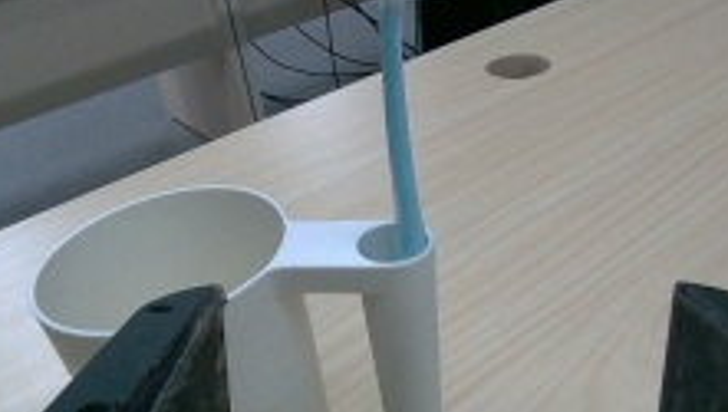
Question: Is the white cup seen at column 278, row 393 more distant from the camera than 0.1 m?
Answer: Yes

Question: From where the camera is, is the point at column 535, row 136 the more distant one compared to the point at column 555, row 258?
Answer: Yes

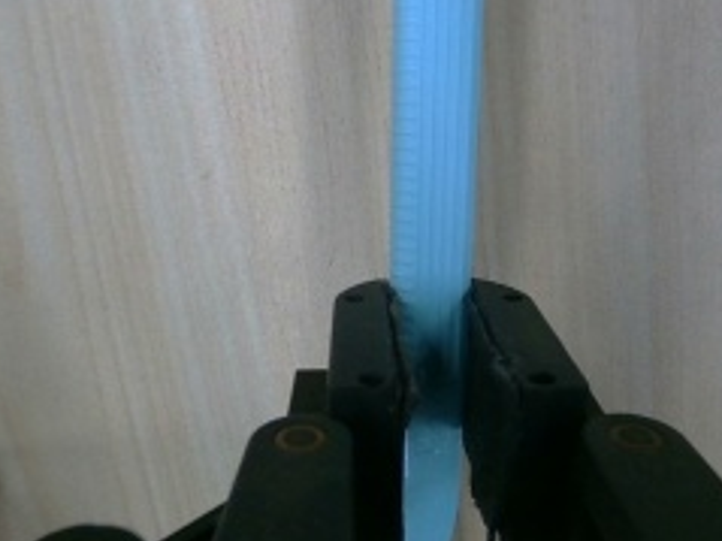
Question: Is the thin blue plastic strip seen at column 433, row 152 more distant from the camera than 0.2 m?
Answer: No

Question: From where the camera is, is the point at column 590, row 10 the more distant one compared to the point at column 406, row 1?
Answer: Yes

